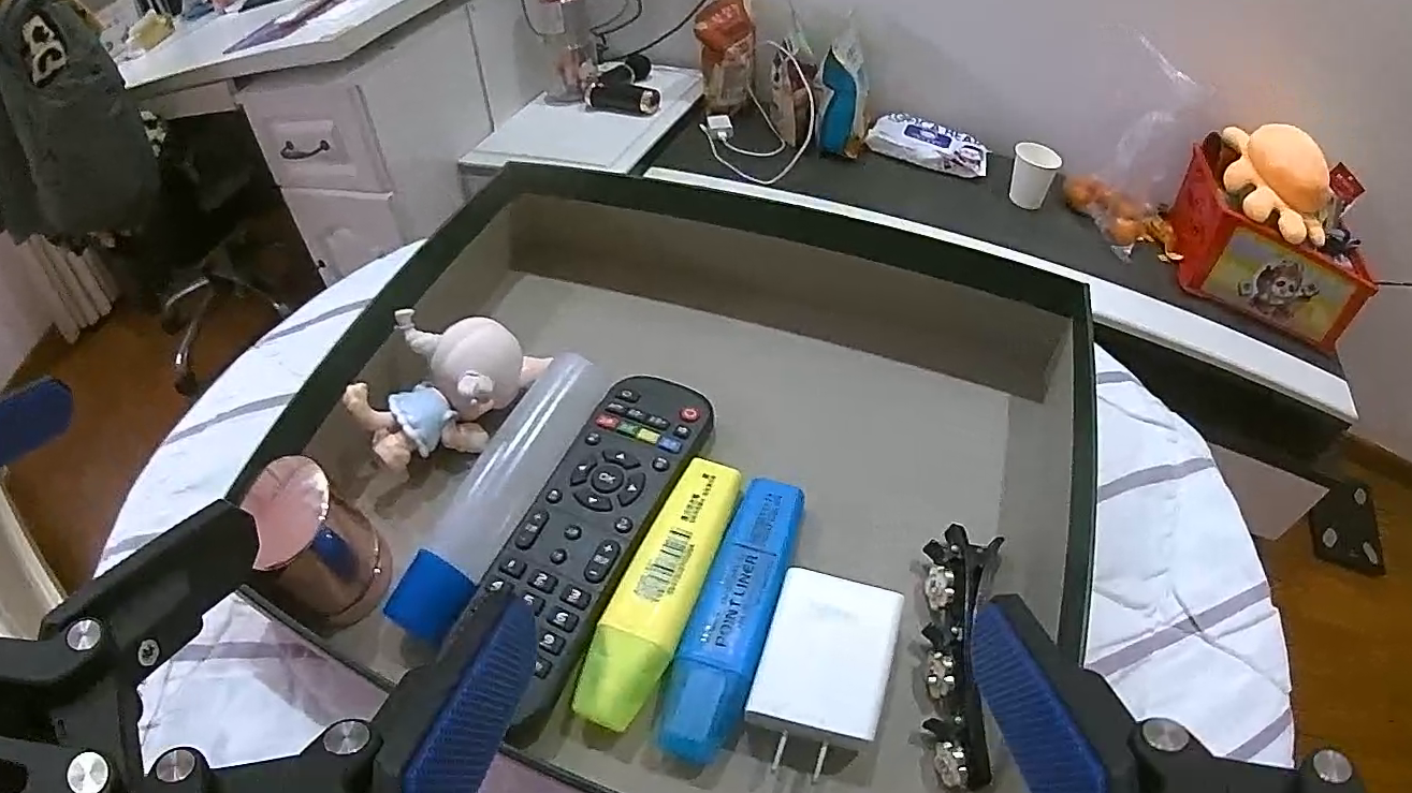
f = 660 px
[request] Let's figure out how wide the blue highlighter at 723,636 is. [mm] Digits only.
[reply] 25
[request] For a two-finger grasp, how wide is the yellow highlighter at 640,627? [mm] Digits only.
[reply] 25
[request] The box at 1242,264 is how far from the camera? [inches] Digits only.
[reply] 29.5
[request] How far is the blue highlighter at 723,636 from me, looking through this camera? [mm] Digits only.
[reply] 202
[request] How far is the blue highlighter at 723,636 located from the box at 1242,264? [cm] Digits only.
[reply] 96.2
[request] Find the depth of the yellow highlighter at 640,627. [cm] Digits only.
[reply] 20.1
